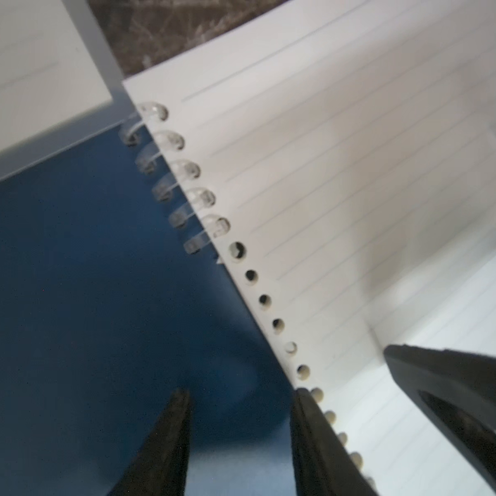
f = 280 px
Pushing it away from the image centre, which direction does the torn lined page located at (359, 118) go: left or right?
[A] left [B] right
Answer:
B
To move the blue cover located at (34, 312) toward the frame edge it is already nearest, should the wrist yaw right or left?
[A] right [B] left
Answer:
A
If you push the blue cover located at (34, 312) toward the centre of the photo, on which side of it are you, right or left?
[A] left [B] right
Answer:
A
If a hand at the photo's centre reaches for the torn lined page, does it go right or left?
[A] left [B] right
Answer:
B
